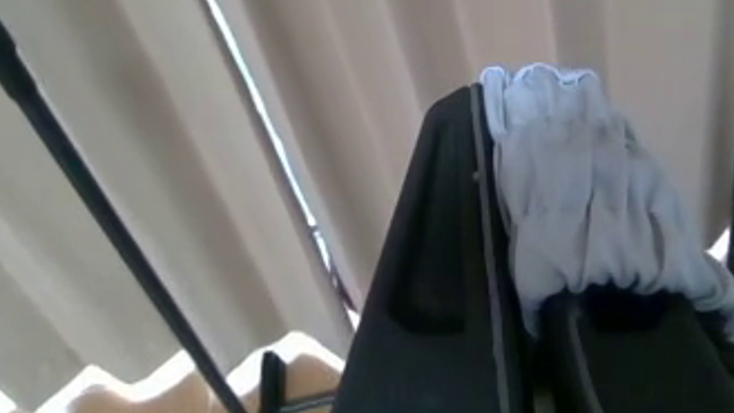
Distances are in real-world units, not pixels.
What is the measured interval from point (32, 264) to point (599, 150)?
4.007 feet

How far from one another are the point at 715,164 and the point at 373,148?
21.80 inches

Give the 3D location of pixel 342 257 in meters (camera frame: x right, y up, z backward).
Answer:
(-0.036, -0.077, -1.178)

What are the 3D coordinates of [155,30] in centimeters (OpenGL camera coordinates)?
(-26.2, 22.2, -93.1)

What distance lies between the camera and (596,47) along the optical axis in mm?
995

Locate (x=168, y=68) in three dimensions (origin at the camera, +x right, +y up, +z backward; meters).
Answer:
(-0.257, 0.183, -0.978)

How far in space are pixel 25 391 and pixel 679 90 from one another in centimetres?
125.5

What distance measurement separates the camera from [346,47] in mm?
964

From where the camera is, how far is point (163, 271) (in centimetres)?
116.3

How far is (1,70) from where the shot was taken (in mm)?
711

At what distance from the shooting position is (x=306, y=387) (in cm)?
137.0

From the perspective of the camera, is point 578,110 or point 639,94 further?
point 639,94

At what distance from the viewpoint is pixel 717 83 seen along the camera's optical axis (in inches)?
40.26

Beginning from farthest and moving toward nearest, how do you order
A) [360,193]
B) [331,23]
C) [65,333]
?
[65,333] → [360,193] → [331,23]

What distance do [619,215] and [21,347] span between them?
1.452 m

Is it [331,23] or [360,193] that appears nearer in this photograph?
[331,23]

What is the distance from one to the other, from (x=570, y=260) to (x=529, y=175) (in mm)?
14

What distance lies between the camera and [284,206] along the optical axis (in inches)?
43.02

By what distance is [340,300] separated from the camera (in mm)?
1266

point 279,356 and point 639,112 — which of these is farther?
point 279,356

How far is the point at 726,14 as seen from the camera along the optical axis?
940mm

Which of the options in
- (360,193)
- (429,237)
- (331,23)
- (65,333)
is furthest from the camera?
(65,333)

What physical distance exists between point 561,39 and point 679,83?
22.2cm
